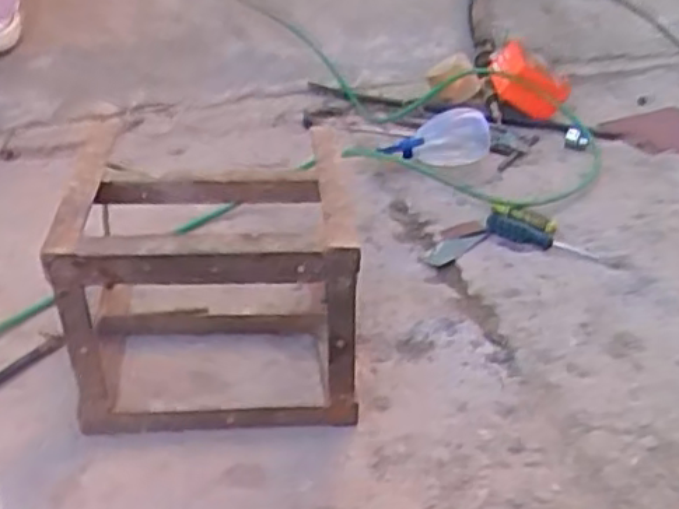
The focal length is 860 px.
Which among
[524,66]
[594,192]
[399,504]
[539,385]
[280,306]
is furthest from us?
[524,66]

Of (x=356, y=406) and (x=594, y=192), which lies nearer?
(x=356, y=406)

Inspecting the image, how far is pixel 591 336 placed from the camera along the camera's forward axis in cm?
100.7

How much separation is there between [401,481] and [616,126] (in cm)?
88.5

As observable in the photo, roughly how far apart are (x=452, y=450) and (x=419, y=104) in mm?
724

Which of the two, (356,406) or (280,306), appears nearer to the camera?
(356,406)

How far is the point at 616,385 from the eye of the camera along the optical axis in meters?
0.939

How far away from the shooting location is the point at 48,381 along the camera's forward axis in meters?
0.949

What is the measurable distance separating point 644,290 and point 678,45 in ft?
2.480

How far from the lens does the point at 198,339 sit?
38.89 inches

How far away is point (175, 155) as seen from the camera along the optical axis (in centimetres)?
144.5

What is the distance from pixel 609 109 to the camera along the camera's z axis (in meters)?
1.489

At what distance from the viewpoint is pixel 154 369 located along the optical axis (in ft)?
3.109

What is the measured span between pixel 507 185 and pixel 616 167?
188mm

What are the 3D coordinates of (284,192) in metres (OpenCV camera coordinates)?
(-0.056, -0.064, 0.898)

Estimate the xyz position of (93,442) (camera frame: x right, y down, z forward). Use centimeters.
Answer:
(-24.5, 18.8, 87.4)

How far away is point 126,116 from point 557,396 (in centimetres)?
84.3

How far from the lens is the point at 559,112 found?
145.8 cm

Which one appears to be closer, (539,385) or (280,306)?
(539,385)

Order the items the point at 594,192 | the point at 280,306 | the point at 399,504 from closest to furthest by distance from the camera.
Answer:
the point at 399,504 < the point at 280,306 < the point at 594,192

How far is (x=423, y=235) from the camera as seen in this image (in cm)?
118.9

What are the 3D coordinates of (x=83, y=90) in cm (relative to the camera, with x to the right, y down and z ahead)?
(-42.3, -27.2, 144.9)

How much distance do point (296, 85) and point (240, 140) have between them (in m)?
0.169
